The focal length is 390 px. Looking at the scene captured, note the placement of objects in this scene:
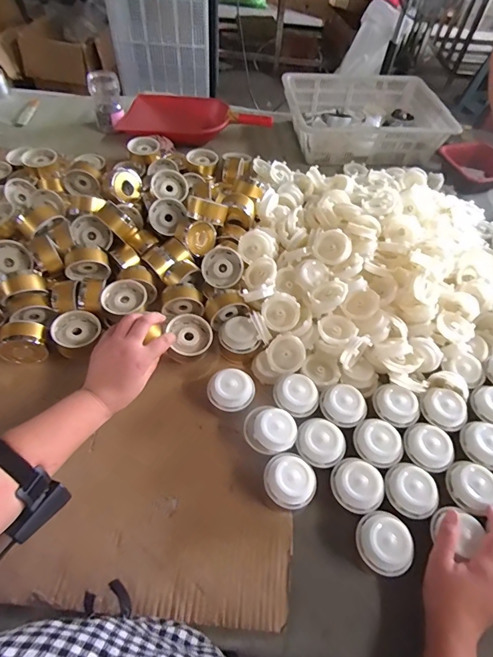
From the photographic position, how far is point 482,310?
2.141 feet

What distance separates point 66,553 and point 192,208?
509 mm

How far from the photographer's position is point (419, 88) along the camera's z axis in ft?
3.348

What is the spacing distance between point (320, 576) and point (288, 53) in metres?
2.814

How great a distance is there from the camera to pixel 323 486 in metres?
0.501

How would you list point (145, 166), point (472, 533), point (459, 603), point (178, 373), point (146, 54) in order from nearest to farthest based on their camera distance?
1. point (459, 603)
2. point (472, 533)
3. point (178, 373)
4. point (145, 166)
5. point (146, 54)

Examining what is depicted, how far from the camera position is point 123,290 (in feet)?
2.016

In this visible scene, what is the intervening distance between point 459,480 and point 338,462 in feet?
0.505

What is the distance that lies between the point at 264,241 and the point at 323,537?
0.435 metres

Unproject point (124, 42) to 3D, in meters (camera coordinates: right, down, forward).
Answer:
(-0.666, -1.565, 2.148)

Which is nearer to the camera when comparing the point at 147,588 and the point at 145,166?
the point at 147,588

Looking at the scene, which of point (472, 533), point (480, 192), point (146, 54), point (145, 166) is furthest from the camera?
point (146, 54)

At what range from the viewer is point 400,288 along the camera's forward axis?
607 mm

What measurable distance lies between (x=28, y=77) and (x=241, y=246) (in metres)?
2.417

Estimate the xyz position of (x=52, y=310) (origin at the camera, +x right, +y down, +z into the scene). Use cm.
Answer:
(-29.4, -2.8, 59.3)

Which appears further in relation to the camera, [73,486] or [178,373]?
[178,373]

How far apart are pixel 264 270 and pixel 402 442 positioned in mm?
321

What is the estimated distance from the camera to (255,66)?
96.96 inches

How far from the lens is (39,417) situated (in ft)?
1.472

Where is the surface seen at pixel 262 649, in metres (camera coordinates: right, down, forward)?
(0.017, 0.344, 0.420)

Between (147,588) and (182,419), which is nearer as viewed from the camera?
(147,588)

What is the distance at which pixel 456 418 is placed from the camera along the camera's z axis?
54.6 centimetres

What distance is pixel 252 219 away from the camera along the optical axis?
699 mm
